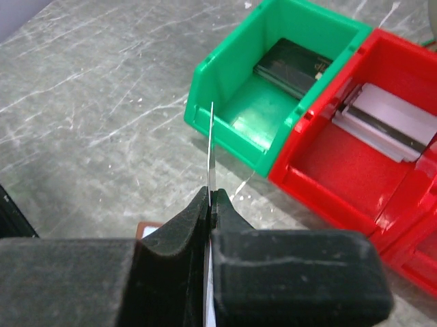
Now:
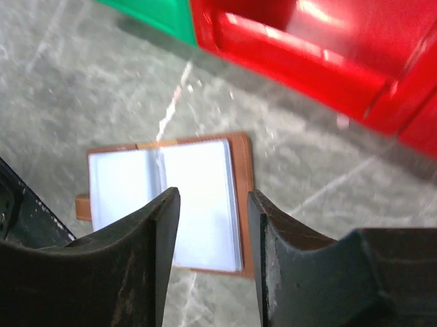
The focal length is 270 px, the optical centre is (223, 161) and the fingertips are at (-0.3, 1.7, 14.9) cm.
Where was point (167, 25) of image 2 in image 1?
[250, 160]
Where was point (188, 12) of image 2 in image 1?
[273, 160]
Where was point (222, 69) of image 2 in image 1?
[268, 192]
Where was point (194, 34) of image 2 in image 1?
[270, 172]
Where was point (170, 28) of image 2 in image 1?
[251, 163]
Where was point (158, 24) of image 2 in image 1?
[243, 158]
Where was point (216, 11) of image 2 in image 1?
[290, 165]
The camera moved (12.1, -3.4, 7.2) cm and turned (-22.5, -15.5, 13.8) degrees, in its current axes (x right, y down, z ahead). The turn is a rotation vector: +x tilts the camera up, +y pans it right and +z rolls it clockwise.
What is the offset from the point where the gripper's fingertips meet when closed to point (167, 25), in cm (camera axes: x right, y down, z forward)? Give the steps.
In image 1: (250, 160)
Lens distortion: small
Without the rotation = (250, 160) rotated by (22.5, 15.5, -13.8) degrees = (319, 26)
Shift in x = 319 − 167 = 152 px
Pixels from centre = 319 − 223 = 96 px
Depth = (focal length × move right − pixels from centre × move ahead) ÷ shift = (270 × 12.1 − 96 × 7.2) ÷ 152 = (3267 − 691.2) ÷ 152 = 2575.8 ÷ 152 = 16.9 cm
Right of the camera ≈ -3.6 cm
Down from the camera ≈ -8.6 cm
Offset = (right, down, depth) − fingertips = (-3.6, -8.6, 16.9) − (-0.3, 1.7, 14.9) = (-3.3, -10.3, 2.0) cm
Between the fingers? no
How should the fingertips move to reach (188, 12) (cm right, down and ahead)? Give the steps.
In image 1: (273, 160)
Lens distortion: small
Without the rotation = (273, 160) rotated by (22.5, 15.5, -13.8) degrees = (348, 17)
Shift in x = 348 − 188 = 160 px
Pixels from centre = 348 − 223 = 125 px
Depth = (focal length × move right − pixels from centre × move ahead) ÷ shift = (270 × 12.1 − 125 × 7.2) ÷ 160 = (3267 − 900) ÷ 160 = 2367 ÷ 160 = 14.8 cm
Right of the camera = (x − centre x) × depth ÷ focal length = (188 − 223) × 14.8 ÷ 270 = -1.9 cm
Down from the camera = (y − centre y) × depth ÷ focal length = (12 − 161) × 14.8 ÷ 270 = -8.2 cm
Offset = (right, down, depth) − fingertips = (-1.9, -8.2, 14.8) − (-0.3, 1.7, 14.9) = (-1.6, -9.9, -0.1) cm
Between the fingers? no
